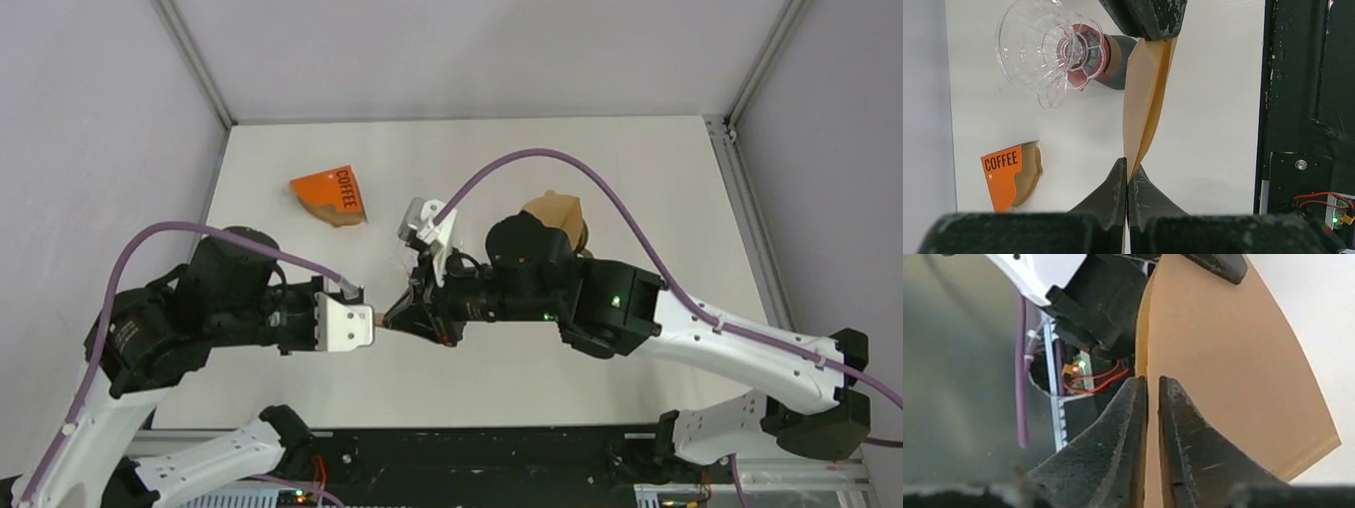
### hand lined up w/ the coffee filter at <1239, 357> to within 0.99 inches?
no

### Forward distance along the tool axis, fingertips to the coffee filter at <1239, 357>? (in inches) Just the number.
1.5

